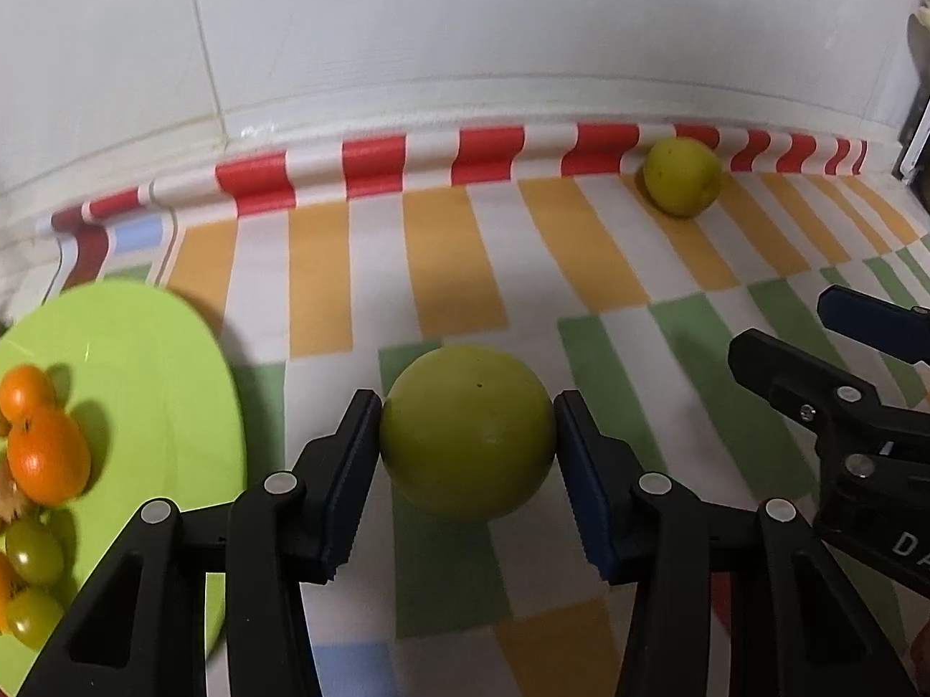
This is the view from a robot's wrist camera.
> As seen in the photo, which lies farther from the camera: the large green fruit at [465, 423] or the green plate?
the green plate
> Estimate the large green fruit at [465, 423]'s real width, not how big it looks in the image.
~4.2 cm
